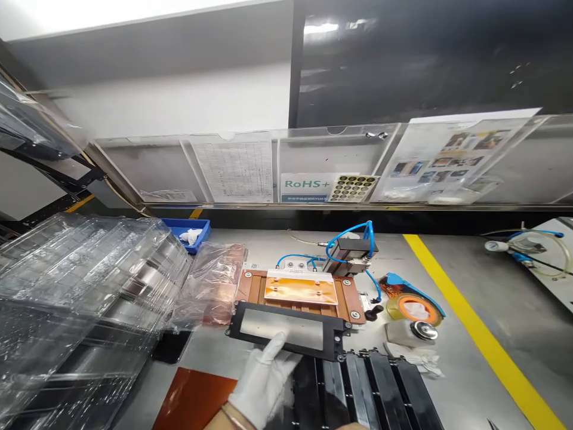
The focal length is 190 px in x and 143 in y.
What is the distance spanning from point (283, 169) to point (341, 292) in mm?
459

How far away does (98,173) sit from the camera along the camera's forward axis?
467 millimetres

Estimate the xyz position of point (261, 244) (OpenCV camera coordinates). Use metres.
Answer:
(-0.099, 0.152, 0.721)

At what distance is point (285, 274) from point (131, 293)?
0.360m

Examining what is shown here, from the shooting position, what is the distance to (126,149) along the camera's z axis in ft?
1.523

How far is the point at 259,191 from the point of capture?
0.601 metres

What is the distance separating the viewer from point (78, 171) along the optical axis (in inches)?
15.74

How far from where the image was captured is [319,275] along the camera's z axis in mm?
520

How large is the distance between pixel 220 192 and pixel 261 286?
15.66 inches

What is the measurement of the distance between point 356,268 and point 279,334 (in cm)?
27.3

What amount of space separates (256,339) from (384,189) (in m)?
0.575

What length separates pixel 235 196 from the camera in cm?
62.4

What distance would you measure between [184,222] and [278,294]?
532 millimetres

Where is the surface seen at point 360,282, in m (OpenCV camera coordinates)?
(0.204, 0.258, 0.583)

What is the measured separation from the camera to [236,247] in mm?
669

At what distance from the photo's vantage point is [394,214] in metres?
1.855

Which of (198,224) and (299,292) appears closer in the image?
(299,292)

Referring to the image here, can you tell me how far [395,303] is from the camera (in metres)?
0.558

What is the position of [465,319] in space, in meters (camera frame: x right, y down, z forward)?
(0.455, 0.363, 0.579)

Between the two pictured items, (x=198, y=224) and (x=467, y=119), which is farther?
(x=198, y=224)
